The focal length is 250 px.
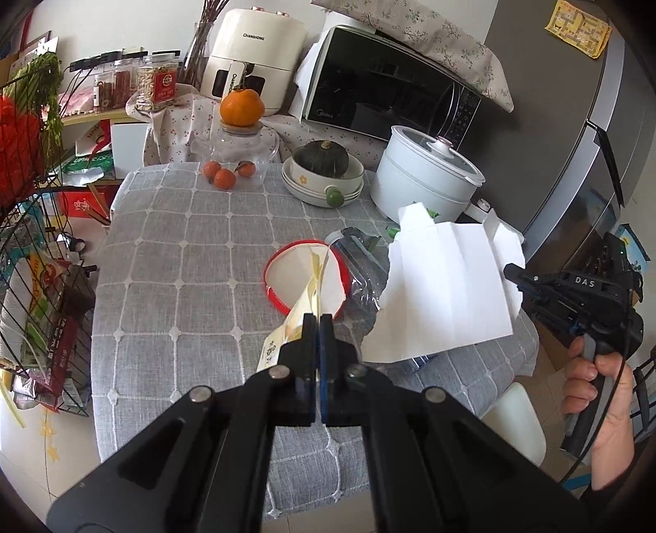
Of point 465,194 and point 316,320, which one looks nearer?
point 316,320

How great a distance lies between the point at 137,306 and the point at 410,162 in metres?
0.488

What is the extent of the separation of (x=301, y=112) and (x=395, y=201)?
0.330 meters

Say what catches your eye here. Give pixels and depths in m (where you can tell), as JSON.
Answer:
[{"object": "cream air fryer", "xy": [258, 58], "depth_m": 0.443}, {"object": "wire rack", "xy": [37, 230]}, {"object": "sheet", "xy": [447, 291]}, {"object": "dark green squash", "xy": [322, 158], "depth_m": 0.445}, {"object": "table", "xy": [172, 263], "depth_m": 0.292}, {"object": "black microwave", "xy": [390, 90], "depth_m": 0.481}]

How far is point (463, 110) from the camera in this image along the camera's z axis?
1.679 ft

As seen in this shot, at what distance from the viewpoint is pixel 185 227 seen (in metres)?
0.343

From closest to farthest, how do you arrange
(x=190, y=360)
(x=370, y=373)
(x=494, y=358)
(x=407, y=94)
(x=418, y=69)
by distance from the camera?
(x=370, y=373) < (x=190, y=360) < (x=494, y=358) < (x=418, y=69) < (x=407, y=94)

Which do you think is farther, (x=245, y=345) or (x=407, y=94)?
(x=407, y=94)

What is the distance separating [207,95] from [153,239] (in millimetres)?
444

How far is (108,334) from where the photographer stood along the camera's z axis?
0.196 metres

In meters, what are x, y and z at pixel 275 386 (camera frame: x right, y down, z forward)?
(-0.013, 0.040, 0.071)

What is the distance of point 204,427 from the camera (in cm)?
5.3

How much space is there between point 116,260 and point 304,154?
0.373m

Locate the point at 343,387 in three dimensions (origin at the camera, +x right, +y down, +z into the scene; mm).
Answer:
(9, 43, 75)

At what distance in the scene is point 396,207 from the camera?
0.488 m

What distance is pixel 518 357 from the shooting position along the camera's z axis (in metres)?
0.335

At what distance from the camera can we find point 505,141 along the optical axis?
22.59 inches

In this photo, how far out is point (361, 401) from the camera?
0.230 ft
